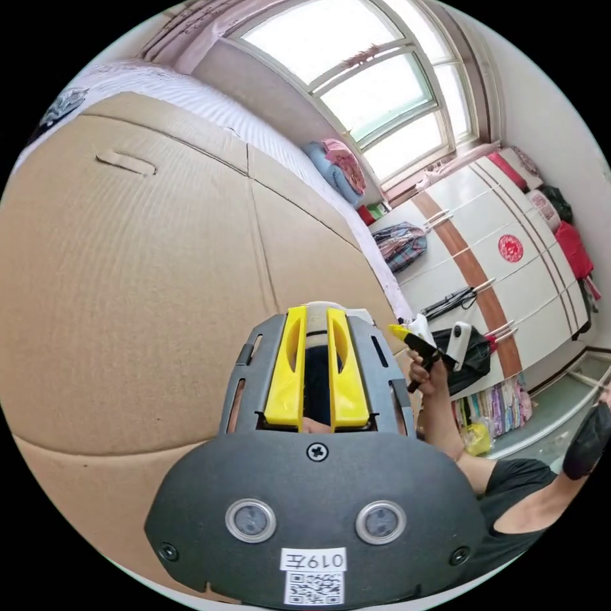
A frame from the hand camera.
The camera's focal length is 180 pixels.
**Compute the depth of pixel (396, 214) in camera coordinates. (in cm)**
Around 297.3 cm.

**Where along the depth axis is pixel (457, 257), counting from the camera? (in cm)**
Around 226.0 cm.

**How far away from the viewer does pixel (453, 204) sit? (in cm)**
Around 227.3 cm.

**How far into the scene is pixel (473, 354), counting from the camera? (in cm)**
Around 181.9 cm.

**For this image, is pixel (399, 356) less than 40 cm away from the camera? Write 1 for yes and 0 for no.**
0

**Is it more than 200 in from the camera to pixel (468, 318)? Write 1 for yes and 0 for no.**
0

